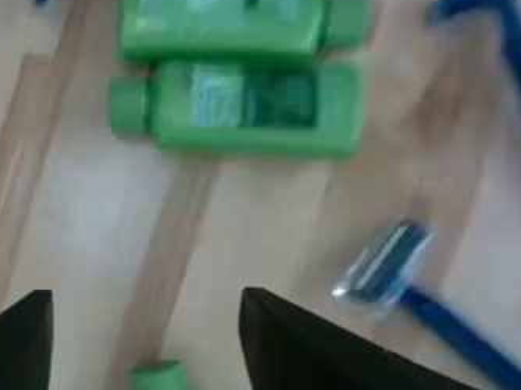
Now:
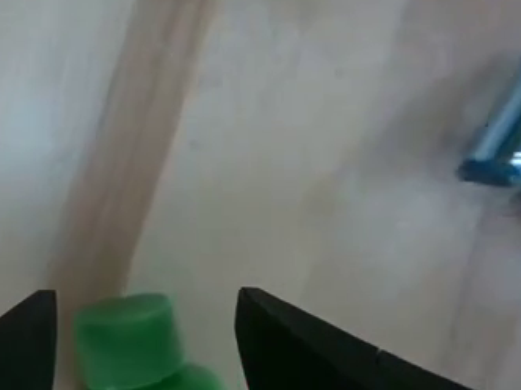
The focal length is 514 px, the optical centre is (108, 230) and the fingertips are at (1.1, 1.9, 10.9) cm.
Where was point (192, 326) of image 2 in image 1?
[195, 378]
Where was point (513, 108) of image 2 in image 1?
[382, 257]
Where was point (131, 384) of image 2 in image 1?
out of view
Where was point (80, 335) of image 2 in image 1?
[132, 383]
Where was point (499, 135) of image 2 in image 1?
[371, 273]
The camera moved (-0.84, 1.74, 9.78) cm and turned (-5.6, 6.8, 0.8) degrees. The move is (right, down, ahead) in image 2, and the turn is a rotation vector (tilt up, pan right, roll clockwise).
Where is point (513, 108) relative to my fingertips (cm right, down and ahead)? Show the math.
Match in image 1: (382, 257)
Lens distortion: small
With the camera's turn undone = (382, 257) rotated by (5.6, -6.8, -0.8) degrees = (308, 203)
Shift in x = 308 - 513 = -205 px
Pixels from centre = 308 - 108 = 200 px
Depth = (focal length * move right - pixels from centre * move ahead) / shift = (514 * (-0.84) - 200 * 9.78) / (-205) = (-431.76 - 1956) / (-205) = -2387.76 / (-205) = 11.6 cm
Right of the camera ≈ 9.3 cm
Down from the camera ≈ -2.8 cm
Offset = (right, down, depth) - fingertips = (9.3, -2.8, 11.6) - (1.1, 1.9, 10.9) = (8.2, -4.7, 0.7) cm
Between the fingers? no
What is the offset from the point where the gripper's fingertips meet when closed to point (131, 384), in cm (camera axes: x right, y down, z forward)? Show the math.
Match in image 1: out of view, so can't triangulate
Estimated depth ≈ 11.0 cm
Right of the camera = (x - centre x) * depth / focal length = (131 - 108) * 11.0 / 514 = 0.5 cm
Down from the camera = (y - centre y) * depth / focal length = (384 - 230) * 11.0 / 514 = 3.3 cm
Offset = (right, down, depth) - fingertips = (0.5, 3.3, 11.0) - (1.1, 1.9, 10.9) = (-0.6, 1.4, 0.1) cm
Between the fingers? maybe
